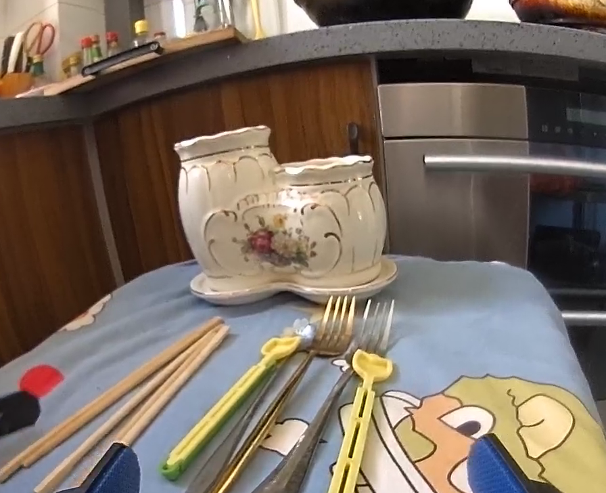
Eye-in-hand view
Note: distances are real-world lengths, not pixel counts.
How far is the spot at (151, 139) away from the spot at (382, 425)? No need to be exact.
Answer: 0.59 metres
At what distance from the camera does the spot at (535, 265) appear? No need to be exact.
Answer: 0.54 metres
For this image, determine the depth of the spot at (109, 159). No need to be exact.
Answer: 0.66 metres
